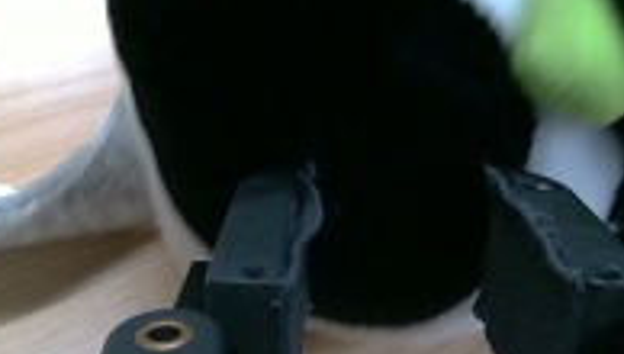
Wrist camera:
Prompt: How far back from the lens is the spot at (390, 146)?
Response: about 12.6 cm

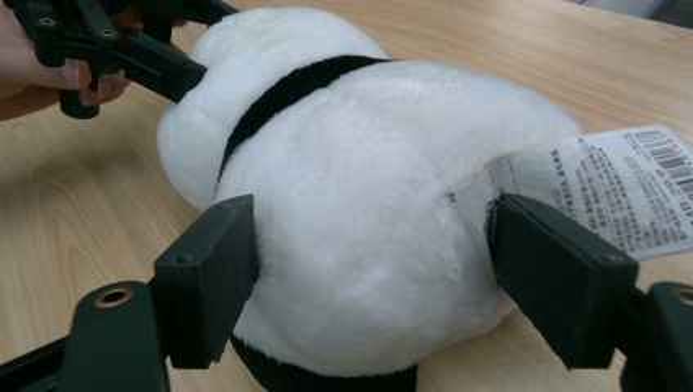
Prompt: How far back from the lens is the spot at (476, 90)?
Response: about 13.0 cm

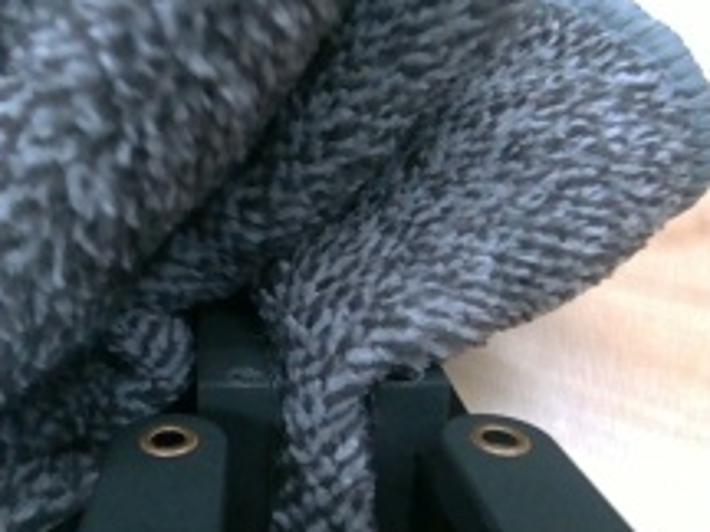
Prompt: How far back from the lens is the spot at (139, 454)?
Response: about 6.6 cm

